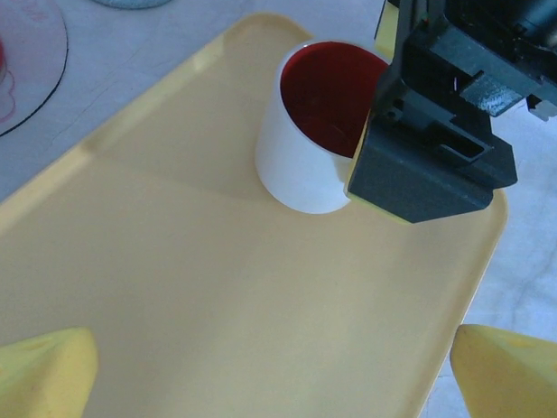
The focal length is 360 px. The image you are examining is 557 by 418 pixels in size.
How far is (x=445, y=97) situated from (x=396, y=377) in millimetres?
182

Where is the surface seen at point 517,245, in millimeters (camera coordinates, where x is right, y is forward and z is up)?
(197, 293, -30)

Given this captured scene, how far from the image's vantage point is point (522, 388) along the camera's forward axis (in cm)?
6.9

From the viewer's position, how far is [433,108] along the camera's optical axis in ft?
0.390

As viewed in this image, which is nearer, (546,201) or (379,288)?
(379,288)

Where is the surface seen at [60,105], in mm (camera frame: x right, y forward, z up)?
(-151, 241, 72)

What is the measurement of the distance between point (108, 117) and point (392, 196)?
0.201m

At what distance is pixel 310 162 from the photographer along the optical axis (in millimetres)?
190

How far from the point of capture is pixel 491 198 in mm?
143

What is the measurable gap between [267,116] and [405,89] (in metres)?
0.100

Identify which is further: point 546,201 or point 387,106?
point 546,201

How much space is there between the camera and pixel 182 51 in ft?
0.921

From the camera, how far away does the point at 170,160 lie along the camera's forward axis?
243mm

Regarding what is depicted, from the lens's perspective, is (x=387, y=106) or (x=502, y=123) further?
(x=502, y=123)

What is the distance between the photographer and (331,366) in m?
0.221

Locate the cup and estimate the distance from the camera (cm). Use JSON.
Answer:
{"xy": [303, 138], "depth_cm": 17.7}

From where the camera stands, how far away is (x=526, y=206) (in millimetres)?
310

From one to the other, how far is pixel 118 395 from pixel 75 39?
0.250 metres
